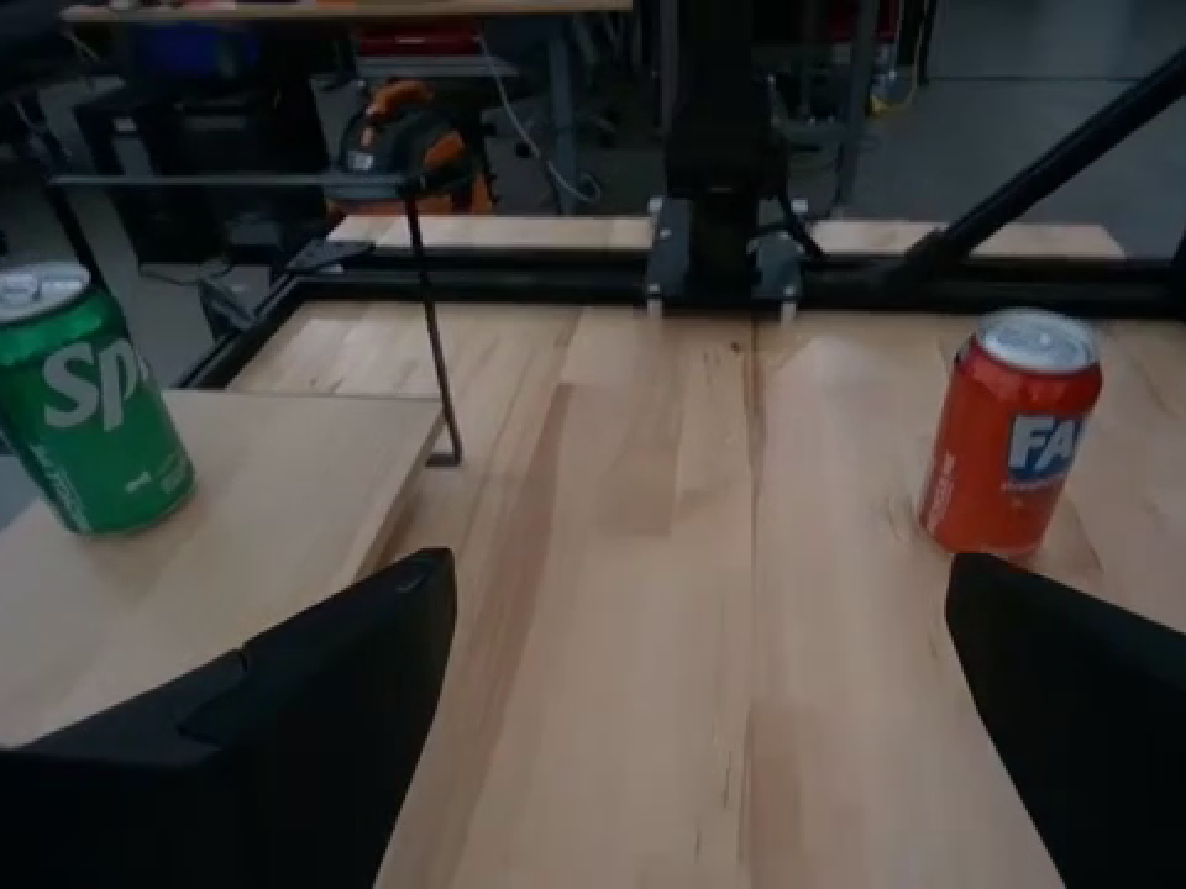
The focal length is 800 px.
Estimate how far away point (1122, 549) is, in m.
0.43
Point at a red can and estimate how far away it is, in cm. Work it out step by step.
Location: (1024, 371)
Edges: (943, 412), (1074, 455)
Size in the image = √((1074 − 943)² + (455 − 412)²) = 138 px
True size ≈ 6.3 cm
Depth = focal length × true size ÷ size in the image = 800 × 6.3 ÷ 138 = 36.5 cm
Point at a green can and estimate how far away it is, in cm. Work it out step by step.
Location: (48, 356)
Edges: (7, 273), (135, 529)
Size in the image = √((135 − 7)² + (529 − 273)²) = 286 px
True size ≈ 12.7 cm
Depth = focal length × true size ÷ size in the image = 800 × 12.7 ÷ 286 = 35.5 cm
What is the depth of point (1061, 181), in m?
0.57
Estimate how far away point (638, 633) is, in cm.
39.8
